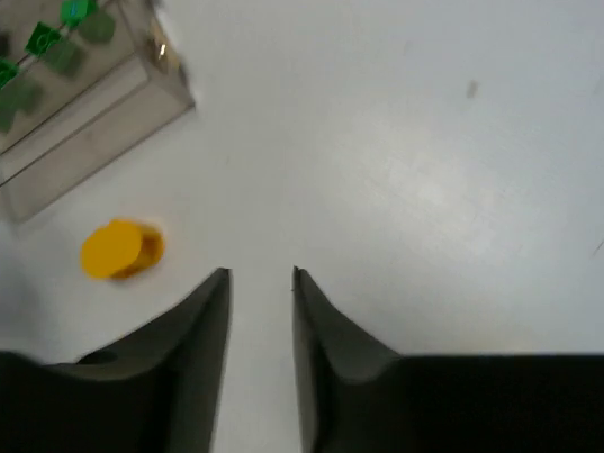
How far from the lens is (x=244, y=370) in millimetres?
337

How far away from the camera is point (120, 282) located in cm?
37.8

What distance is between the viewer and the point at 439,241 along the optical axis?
30.6 centimetres

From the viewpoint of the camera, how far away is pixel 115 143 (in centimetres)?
39.5

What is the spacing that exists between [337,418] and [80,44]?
0.45 meters

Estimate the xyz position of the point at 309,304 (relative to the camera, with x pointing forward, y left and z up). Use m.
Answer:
(0.111, -0.002, -0.020)

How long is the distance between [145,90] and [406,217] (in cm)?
22.9

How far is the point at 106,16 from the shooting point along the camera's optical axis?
389 mm

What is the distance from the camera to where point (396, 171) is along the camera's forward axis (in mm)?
319

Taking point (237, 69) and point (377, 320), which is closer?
point (377, 320)

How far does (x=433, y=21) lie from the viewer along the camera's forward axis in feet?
1.06

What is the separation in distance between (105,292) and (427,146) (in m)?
0.30

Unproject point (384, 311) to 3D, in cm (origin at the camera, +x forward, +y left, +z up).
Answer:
(31.1, -5.7, -6.0)

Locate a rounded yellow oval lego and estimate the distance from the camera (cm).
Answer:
(117,248), 34.5 cm

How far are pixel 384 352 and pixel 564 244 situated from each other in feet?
0.82

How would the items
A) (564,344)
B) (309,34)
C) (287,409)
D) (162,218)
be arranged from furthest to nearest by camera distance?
(162,218) → (309,34) → (287,409) → (564,344)

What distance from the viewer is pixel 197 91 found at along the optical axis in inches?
14.80

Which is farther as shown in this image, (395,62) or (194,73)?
(194,73)
